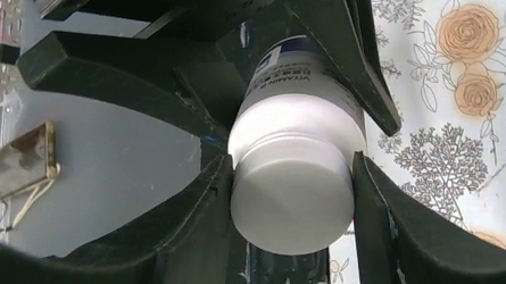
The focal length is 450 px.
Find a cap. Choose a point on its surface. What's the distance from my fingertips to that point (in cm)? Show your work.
Where the fingertips would meet: at (295, 165), depth ≈ 14.9 cm
Cap: at (288, 206), depth ≈ 13.7 cm
Ahead = object depth - fingertip depth = 13.7 - 14.9 = -1.2 cm
Right of the fingertips ≈ -0.2 cm
Down from the fingertips ≈ 1.1 cm
Total distance = √(ahead² + right² + down²) = √((-1.2)² + (-0.2)² + 1.1²) = 1.6 cm
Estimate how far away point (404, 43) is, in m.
0.317
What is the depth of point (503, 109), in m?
0.275
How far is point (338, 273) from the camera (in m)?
0.074
